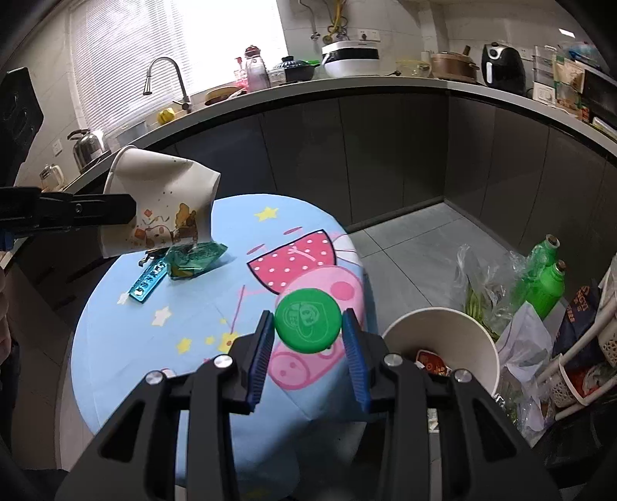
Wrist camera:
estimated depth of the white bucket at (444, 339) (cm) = 36
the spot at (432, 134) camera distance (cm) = 105
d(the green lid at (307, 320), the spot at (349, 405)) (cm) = 16
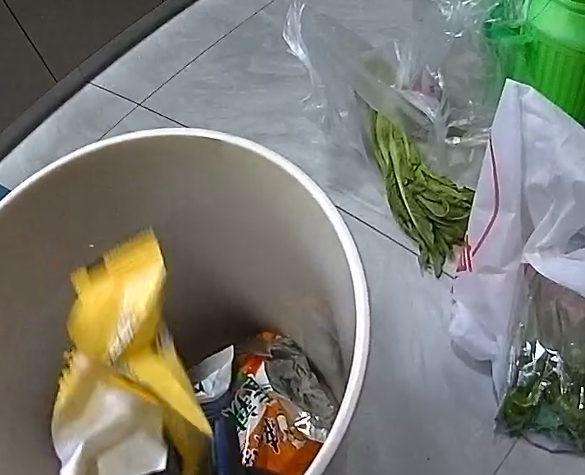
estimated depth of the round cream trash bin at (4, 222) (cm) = 22
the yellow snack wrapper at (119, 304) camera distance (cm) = 14
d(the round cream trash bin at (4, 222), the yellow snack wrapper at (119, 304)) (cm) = 12
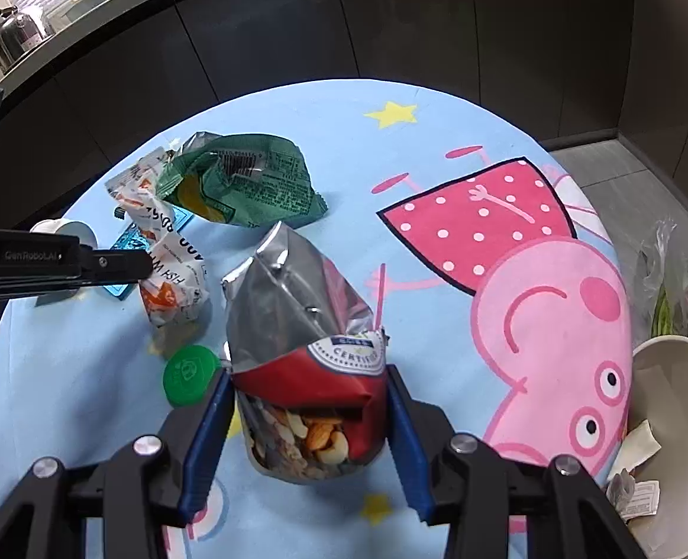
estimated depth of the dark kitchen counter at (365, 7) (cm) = 65
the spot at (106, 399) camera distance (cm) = 19
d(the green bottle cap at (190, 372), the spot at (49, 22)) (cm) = 136
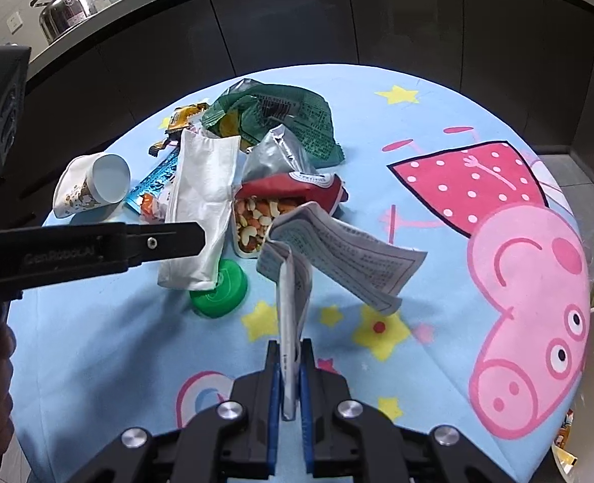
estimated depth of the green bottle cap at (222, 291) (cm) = 18
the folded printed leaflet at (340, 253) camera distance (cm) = 12
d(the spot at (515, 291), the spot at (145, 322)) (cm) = 23
